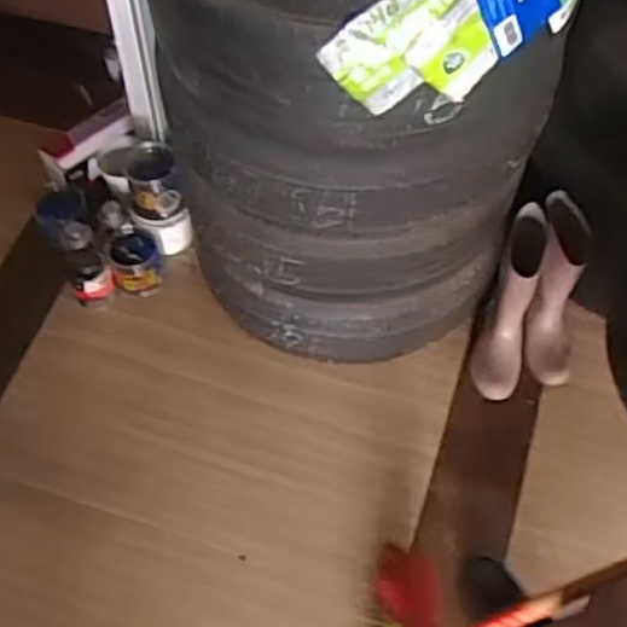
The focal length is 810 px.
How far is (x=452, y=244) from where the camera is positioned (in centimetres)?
129.2

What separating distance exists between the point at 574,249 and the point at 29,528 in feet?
3.362

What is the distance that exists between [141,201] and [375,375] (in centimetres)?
53.8

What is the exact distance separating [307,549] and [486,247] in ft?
1.922

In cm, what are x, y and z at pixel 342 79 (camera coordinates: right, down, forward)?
(3.1, -26.2, 93.5)

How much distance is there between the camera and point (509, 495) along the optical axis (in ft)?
4.605

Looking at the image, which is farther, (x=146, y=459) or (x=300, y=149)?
(x=146, y=459)

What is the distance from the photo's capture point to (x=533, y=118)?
1.188 meters

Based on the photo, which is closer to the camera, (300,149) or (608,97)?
(300,149)

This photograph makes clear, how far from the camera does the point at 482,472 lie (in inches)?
56.04

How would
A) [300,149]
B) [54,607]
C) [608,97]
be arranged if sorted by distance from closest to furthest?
[300,149] → [54,607] → [608,97]

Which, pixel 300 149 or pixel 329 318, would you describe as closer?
pixel 300 149

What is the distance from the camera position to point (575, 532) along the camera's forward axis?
1344 millimetres

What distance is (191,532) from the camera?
1334 mm

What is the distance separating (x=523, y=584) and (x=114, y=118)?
1157 millimetres

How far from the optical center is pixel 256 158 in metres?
1.079

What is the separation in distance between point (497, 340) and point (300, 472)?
16.62 inches

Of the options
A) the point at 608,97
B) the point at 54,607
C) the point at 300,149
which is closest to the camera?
the point at 300,149

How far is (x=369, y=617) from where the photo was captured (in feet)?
4.042

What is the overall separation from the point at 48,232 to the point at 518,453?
966mm

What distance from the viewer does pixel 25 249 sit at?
1505mm

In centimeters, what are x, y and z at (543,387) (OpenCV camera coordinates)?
(41.3, 13.5, 148.5)

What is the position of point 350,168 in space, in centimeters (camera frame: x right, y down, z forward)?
(4.7, -18.7, 107.0)
